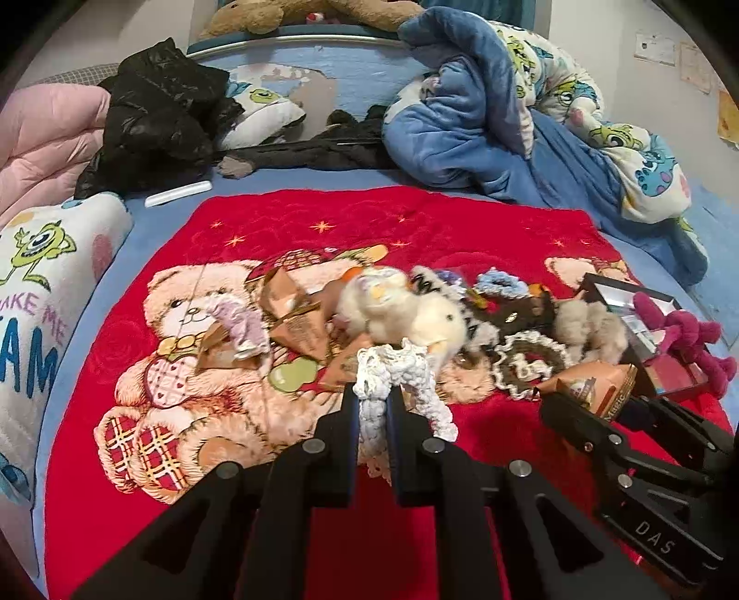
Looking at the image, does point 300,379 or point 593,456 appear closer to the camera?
point 593,456

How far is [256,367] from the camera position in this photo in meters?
0.209

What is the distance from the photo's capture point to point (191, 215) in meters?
0.402

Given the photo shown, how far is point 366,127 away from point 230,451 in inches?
36.14

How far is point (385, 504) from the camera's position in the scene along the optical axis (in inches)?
5.62

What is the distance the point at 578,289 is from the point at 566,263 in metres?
0.088

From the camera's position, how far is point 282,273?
0.778 feet

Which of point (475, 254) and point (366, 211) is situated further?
point (366, 211)

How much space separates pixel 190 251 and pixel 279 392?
0.826ft

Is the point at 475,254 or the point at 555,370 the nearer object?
the point at 555,370

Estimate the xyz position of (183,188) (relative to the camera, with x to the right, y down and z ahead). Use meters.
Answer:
(-0.423, -0.289, 0.487)

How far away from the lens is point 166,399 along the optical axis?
0.170m

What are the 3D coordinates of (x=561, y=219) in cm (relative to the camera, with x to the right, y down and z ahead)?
(45.7, -23.0, 53.3)

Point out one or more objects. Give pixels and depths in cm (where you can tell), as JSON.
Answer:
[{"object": "white crocheted scrunchie", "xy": [393, 369], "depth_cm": 11.2}, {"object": "red blanket", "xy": [92, 523]}]

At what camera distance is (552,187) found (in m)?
0.583

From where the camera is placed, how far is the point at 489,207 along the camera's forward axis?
515 millimetres

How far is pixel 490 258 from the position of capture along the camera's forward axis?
1.229ft

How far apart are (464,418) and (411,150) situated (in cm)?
57.3
